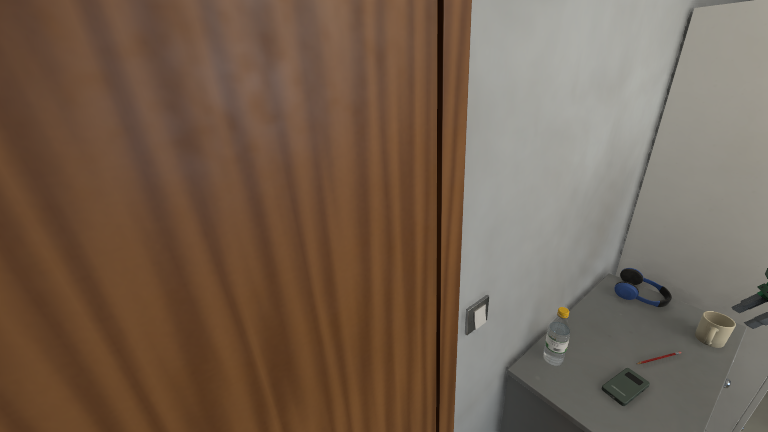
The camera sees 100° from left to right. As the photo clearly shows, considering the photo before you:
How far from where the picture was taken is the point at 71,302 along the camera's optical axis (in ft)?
0.981

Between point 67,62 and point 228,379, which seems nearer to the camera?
point 67,62

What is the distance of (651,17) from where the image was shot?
37.18 inches

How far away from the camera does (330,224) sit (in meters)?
0.449

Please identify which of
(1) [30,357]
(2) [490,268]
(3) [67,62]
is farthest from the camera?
(2) [490,268]

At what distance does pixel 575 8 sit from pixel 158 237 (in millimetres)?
875

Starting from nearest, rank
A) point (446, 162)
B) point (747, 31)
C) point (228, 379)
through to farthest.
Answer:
point (228, 379)
point (446, 162)
point (747, 31)

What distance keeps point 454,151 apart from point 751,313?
1536 millimetres

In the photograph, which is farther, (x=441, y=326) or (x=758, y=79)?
(x=758, y=79)

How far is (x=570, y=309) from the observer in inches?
53.04

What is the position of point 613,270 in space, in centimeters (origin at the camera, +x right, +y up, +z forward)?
(113.0, -26.8, 158.4)

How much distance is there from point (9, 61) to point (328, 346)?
18.43 inches

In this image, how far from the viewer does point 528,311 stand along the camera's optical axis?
1.067 m

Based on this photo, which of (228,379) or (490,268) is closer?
(228,379)

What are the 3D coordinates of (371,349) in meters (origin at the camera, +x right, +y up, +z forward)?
(-0.023, -0.244, 0.588)

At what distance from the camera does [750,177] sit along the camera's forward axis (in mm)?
1123

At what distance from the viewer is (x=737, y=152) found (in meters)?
1.129

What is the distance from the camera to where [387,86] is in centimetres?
43.6

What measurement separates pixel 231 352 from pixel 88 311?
0.162 metres

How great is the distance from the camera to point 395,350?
24.98 inches

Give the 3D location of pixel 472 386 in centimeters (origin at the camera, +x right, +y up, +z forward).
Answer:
(26.9, -51.8, 97.7)

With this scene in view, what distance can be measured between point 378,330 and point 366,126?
1.184 feet

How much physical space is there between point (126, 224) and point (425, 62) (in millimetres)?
412
